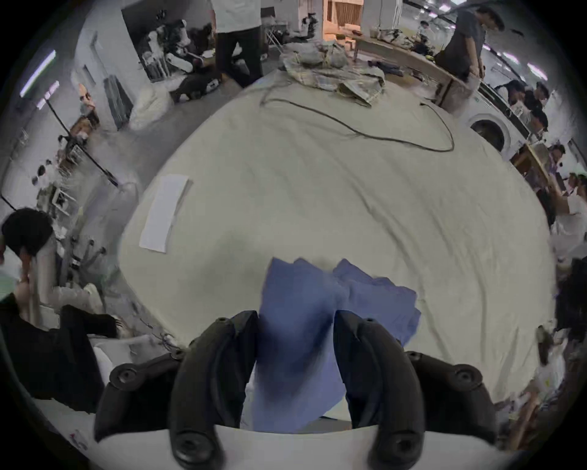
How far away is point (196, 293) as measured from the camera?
221mm

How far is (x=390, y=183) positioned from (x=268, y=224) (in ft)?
0.78

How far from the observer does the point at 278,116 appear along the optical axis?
35.9 cm

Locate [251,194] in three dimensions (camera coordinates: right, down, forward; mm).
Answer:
(-69, -68, 277)

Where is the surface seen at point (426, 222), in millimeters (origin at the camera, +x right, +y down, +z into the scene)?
(244, -25, 260)

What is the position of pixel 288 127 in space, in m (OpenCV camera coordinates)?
(-0.013, -0.244, 0.343)

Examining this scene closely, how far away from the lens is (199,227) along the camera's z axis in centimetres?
25.8

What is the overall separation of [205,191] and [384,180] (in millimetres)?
332

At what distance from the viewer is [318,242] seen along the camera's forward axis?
0.25 meters

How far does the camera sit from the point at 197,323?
0.21 metres

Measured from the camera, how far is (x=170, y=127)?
146.9cm

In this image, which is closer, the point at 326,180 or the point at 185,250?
the point at 185,250

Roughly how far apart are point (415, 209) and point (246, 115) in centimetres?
44.0

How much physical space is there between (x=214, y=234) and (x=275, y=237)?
3.85 inches

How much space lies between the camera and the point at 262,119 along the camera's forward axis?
35.6 cm

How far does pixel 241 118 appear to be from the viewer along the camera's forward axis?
0.36 metres

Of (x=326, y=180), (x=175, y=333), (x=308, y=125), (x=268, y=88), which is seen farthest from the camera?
(x=268, y=88)

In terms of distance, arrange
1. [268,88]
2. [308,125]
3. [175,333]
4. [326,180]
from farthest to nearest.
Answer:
[268,88] > [308,125] > [326,180] > [175,333]

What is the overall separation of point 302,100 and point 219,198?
0.36 metres

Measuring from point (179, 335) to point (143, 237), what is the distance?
0.626 ft

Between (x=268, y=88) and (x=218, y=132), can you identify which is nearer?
(x=218, y=132)

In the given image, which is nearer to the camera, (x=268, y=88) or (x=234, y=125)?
(x=234, y=125)

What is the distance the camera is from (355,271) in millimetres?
224
